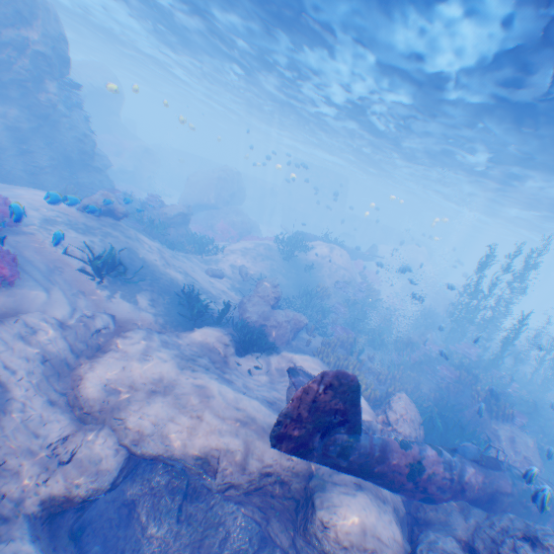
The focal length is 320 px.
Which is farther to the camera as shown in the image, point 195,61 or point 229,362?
point 195,61

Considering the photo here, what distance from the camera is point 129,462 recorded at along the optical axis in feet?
22.7

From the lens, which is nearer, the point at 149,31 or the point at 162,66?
the point at 149,31

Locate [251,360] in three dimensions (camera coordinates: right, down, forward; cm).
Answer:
(-87, 293, 1086)

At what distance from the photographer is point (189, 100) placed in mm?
50782

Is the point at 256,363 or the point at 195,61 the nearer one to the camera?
the point at 256,363

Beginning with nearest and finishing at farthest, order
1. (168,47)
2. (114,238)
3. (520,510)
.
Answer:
(520,510)
(114,238)
(168,47)

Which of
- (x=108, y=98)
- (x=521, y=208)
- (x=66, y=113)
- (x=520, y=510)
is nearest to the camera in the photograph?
(x=520, y=510)

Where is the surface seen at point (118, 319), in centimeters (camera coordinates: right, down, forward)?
(-478, 131, 968)

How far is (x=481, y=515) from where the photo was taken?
6670 mm

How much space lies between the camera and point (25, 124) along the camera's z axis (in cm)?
1581

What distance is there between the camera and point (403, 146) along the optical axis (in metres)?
26.1

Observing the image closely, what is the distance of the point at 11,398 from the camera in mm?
6758

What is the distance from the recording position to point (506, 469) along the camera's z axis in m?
8.25

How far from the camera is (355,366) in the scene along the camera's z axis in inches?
508

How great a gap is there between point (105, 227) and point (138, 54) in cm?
3032

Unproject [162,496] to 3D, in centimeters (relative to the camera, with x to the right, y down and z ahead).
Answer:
(-289, 557, 788)

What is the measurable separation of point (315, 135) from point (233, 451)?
36350 mm

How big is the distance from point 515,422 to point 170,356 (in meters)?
14.0

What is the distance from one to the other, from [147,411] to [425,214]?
261 ft

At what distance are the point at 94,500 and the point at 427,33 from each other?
17320mm

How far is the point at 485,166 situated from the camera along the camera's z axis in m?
22.3

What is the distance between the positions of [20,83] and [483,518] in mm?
22923
